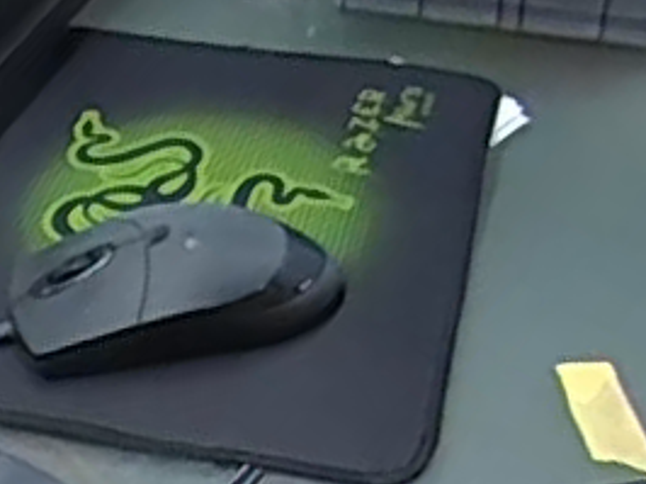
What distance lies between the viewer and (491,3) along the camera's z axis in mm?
670

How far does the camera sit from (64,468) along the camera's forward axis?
43.2 centimetres

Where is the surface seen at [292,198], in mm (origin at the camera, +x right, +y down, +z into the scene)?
(-12, -17, 548)

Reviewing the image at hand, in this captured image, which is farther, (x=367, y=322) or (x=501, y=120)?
(x=501, y=120)

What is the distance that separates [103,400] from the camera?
17.57 inches

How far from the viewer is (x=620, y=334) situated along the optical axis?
488mm

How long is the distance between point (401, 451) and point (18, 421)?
12.4 cm

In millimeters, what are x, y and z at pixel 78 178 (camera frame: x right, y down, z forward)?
(-99, -26, 553)

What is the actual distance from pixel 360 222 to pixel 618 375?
4.65 inches

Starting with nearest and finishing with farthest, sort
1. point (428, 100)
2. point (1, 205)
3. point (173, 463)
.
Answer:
1. point (173, 463)
2. point (1, 205)
3. point (428, 100)

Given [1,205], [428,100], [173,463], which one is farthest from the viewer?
[428,100]

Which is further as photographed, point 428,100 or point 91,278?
point 428,100

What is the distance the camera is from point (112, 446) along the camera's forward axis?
1.437 ft

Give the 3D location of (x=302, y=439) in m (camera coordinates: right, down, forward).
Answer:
(-0.007, 0.063, 0.440)

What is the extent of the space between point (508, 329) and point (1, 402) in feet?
0.587

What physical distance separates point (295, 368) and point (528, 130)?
7.57 inches

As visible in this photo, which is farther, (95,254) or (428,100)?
(428,100)

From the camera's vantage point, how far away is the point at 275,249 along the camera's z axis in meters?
0.483

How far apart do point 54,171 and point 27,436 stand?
0.148m

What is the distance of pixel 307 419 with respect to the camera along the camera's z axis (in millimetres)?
446

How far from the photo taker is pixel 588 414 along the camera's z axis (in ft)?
1.512

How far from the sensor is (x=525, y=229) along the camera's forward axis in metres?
0.535

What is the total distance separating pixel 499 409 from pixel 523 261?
79 millimetres
